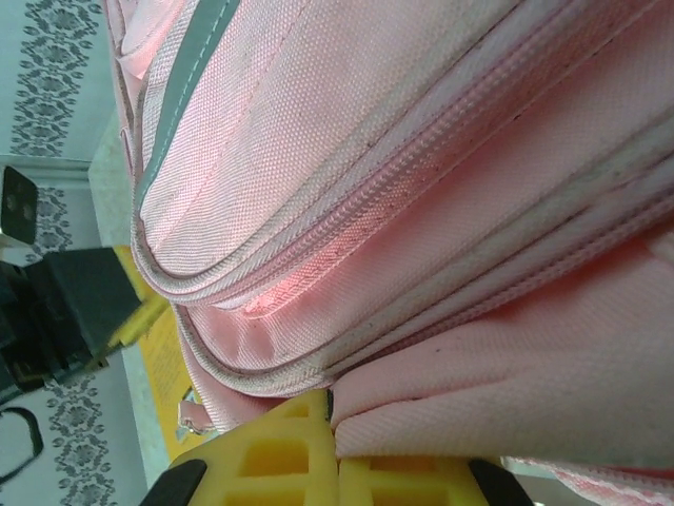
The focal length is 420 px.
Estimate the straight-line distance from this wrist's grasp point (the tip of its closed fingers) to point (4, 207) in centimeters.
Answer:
24.4

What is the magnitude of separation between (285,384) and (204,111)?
0.065m

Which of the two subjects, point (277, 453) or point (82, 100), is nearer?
point (277, 453)

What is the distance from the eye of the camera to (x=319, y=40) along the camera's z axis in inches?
2.87

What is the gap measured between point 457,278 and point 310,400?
39 mm

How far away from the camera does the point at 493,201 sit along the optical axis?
0.215ft

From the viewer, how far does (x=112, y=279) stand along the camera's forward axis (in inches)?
8.81

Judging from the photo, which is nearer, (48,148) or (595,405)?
(595,405)

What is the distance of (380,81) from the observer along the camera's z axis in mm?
69

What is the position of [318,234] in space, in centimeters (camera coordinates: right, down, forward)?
(-0.4, -0.5, 8.1)

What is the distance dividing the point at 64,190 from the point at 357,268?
84.4cm

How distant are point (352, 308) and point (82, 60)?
63.2 centimetres

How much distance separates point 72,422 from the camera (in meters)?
0.644

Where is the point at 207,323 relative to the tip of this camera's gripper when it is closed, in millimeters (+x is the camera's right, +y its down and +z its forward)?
(-36, -18, 19)

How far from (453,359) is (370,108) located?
4.4 cm

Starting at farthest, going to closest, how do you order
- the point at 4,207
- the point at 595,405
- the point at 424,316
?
the point at 4,207, the point at 424,316, the point at 595,405

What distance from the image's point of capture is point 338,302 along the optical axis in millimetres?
85

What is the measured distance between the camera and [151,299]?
0.760 ft

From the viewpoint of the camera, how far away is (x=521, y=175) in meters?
0.063

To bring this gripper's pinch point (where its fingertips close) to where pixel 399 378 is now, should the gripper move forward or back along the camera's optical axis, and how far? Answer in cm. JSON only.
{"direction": "back", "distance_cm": 2.5}

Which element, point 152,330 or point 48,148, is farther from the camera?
point 48,148

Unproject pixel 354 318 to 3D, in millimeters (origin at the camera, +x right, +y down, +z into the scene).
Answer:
(3, 12, 82)

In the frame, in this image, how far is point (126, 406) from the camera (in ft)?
2.279

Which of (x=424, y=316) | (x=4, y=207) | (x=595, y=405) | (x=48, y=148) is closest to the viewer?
(x=595, y=405)

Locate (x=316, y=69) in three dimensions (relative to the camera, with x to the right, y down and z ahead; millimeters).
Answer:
(-4, -34, 74)

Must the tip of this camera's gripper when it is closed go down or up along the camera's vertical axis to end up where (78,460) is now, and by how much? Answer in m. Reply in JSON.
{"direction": "down", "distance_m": 0.277}

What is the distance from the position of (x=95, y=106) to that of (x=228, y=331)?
67.3 centimetres
